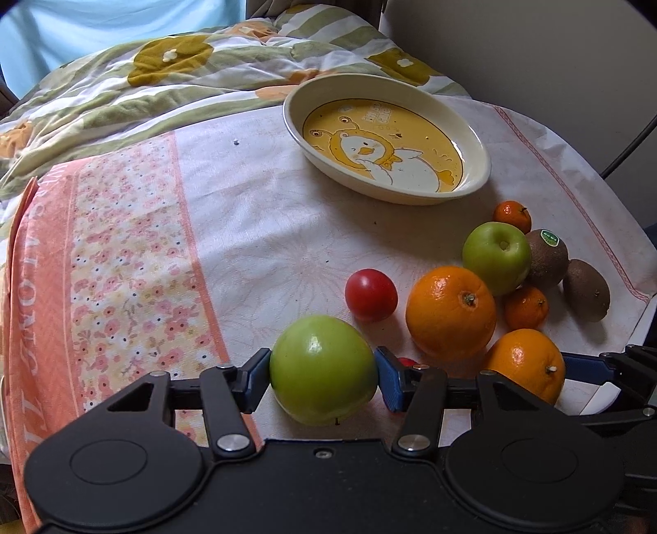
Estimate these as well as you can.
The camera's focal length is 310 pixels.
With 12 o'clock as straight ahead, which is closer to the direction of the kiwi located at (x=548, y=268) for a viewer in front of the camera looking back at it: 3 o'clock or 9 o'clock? 9 o'clock
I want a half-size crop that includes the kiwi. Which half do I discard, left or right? left
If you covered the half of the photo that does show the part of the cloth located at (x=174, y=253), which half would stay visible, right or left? right
